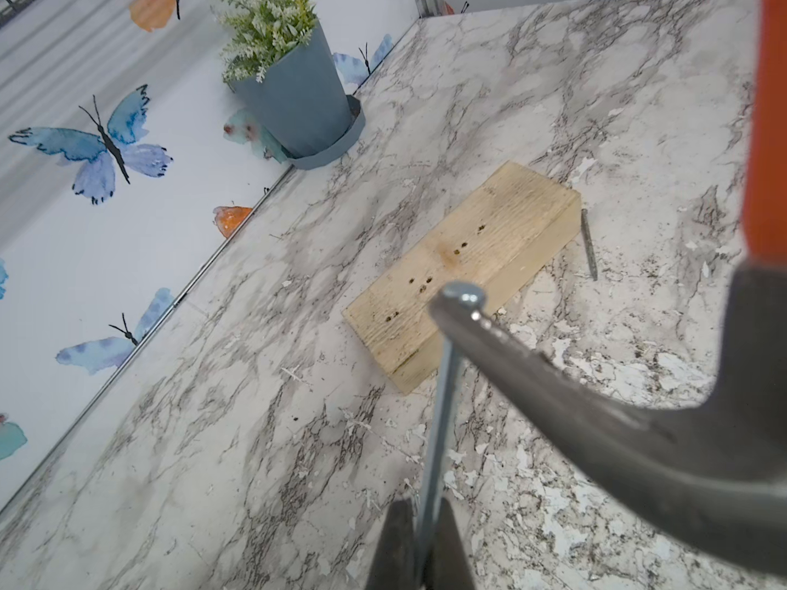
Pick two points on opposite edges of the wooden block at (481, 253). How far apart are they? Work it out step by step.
Physical span ≈ 19.8 cm
Opposite edges: (373, 355), (557, 183)
Apparent span = √((557 - 373)² + (355 - 183)²) = 252 px
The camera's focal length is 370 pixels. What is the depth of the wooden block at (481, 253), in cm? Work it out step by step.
Distance = focal length × physical span / apparent span = 370 × 19.8 / 252 = 29.1 cm
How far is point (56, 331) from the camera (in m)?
0.436
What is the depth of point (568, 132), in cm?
38.3
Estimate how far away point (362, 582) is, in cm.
24.6
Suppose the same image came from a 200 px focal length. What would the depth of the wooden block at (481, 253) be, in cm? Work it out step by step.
Distance = focal length × physical span / apparent span = 200 × 19.8 / 252 = 15.7 cm
